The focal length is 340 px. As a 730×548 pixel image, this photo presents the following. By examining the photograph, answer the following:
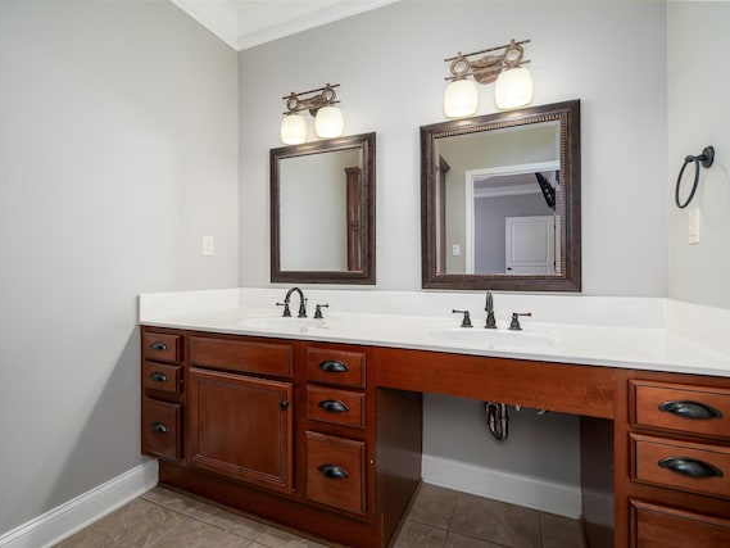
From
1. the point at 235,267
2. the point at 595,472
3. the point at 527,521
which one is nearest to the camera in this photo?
the point at 595,472

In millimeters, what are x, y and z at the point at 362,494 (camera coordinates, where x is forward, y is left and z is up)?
(1272, 5, -819)

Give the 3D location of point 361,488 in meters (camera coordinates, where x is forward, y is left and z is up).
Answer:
(1.27, 0.01, -0.80)

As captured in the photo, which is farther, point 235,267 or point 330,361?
point 235,267

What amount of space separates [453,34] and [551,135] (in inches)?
28.0

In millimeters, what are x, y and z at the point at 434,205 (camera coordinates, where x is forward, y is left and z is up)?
(1702, -352, 341)

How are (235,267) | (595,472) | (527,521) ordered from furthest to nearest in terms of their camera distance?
(235,267)
(527,521)
(595,472)

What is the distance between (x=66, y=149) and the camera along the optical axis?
150 centimetres

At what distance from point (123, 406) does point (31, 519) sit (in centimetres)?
47

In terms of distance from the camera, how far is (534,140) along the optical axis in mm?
1516

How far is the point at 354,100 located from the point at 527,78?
35.4 inches

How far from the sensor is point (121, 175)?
1.70 m

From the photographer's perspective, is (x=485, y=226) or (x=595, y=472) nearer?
(x=595, y=472)

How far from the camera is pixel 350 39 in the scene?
1.92 metres

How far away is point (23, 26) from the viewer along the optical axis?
1376 mm

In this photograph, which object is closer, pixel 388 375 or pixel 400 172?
pixel 388 375

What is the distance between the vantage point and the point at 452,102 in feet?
5.21

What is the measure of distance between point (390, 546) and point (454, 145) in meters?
1.78

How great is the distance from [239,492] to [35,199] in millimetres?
1491

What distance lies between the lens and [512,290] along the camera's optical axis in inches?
61.1

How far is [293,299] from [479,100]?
146cm

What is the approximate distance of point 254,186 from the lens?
2237mm

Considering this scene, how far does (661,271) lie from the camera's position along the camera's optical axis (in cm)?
133
